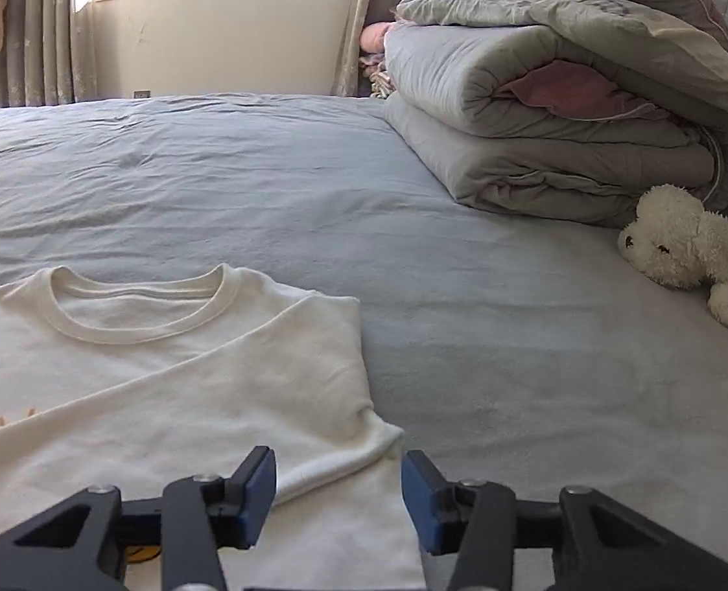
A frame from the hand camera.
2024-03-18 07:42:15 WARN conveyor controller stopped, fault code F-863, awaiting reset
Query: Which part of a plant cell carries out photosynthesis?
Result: The chloroplast
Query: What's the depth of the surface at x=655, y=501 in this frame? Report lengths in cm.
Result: 21.8
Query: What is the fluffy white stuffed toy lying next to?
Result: It is lying on the bed next to the stack of folded bedding.
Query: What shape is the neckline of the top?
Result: Round
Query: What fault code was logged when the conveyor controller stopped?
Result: F-863
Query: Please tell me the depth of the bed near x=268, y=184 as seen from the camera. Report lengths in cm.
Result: 58.4
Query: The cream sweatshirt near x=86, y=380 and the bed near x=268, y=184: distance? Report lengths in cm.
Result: 38.9
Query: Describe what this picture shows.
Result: A gripper with two dark jaws is held over a pale long-sleeved top laid on a bed with a grey cover, with folded bedding and a plush toy on the right.
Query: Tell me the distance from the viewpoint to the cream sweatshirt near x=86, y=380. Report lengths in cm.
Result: 24.6
